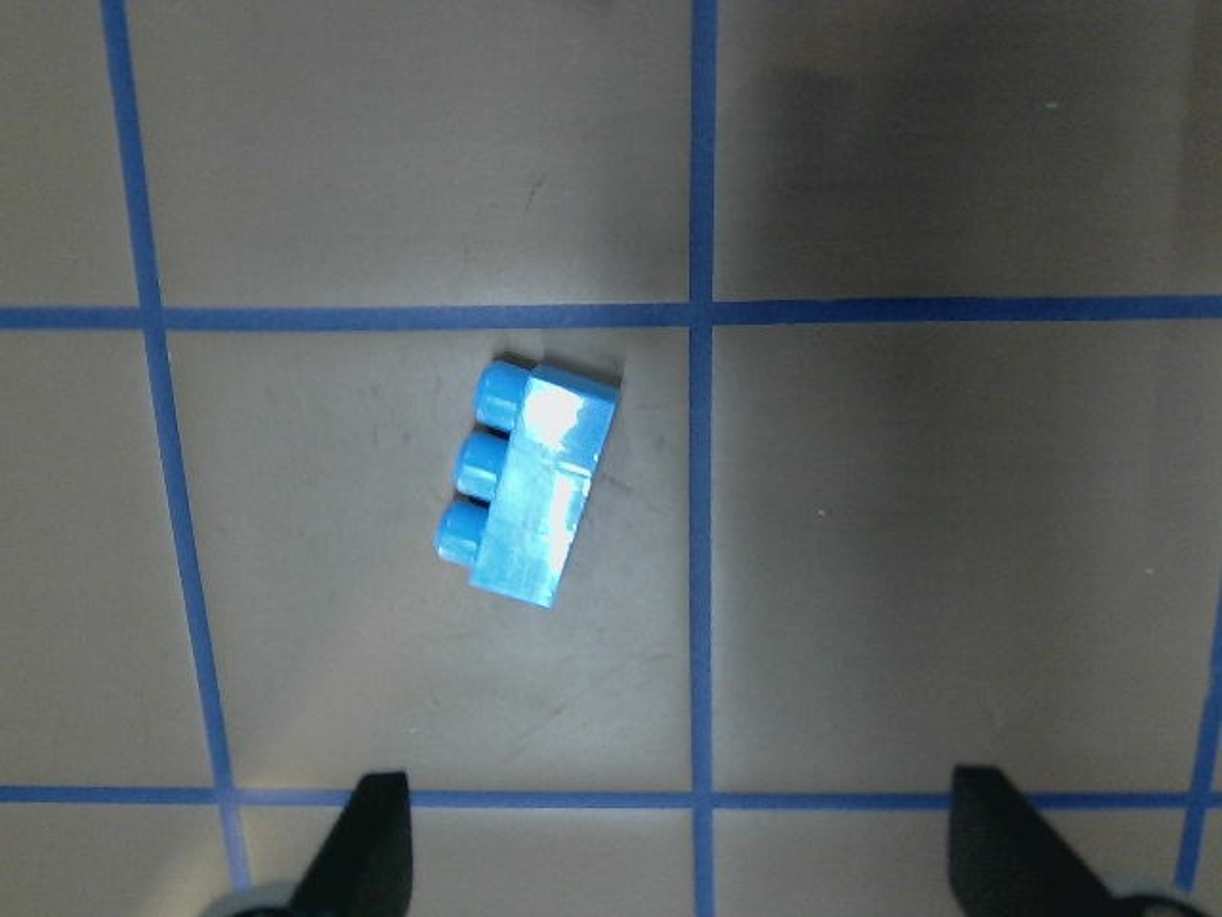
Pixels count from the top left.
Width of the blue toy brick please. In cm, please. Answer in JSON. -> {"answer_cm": 5.8}
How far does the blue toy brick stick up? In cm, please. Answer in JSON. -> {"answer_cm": 3.0}
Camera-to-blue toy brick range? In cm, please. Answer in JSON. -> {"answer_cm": 37.0}
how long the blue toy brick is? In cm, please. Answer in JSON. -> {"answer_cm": 9.9}
